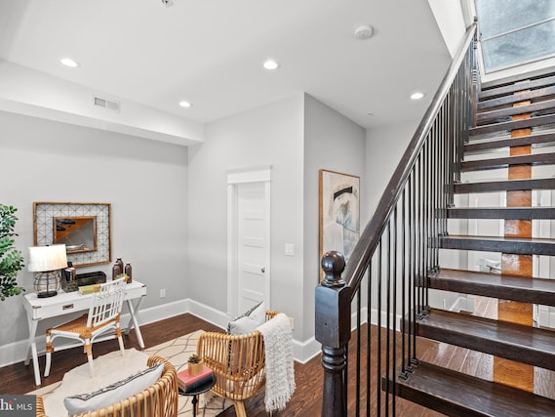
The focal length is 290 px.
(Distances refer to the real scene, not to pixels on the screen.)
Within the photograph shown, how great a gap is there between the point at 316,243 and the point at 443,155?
1690mm

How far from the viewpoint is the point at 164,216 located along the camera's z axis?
442 cm

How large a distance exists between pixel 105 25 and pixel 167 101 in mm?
1422

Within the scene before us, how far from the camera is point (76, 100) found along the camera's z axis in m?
3.15

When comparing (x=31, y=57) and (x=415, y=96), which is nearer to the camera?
(x=31, y=57)

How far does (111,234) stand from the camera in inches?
152

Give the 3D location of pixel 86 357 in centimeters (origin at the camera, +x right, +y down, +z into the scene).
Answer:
(-211, 165, 323)

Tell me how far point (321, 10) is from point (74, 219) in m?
3.50

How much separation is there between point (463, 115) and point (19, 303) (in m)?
4.78

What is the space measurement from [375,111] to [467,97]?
1.20 m

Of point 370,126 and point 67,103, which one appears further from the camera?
point 370,126

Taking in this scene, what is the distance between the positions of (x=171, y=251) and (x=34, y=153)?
2062 millimetres

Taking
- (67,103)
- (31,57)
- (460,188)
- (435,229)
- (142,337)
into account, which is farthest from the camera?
(142,337)

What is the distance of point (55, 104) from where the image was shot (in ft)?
9.85

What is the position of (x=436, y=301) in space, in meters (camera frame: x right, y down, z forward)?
(2.22, 1.30, 4.02)

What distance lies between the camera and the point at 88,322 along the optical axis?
2835mm

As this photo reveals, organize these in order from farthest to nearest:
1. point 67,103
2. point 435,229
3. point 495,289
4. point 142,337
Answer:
point 142,337 → point 67,103 → point 435,229 → point 495,289

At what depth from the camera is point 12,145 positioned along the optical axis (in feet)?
10.3

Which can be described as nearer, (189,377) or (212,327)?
(189,377)

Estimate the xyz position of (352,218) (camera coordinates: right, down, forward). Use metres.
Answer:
(1.05, 0.14, 4.01)

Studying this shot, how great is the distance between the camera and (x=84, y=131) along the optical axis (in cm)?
365

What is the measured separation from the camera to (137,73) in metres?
2.89

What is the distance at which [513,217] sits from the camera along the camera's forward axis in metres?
1.70
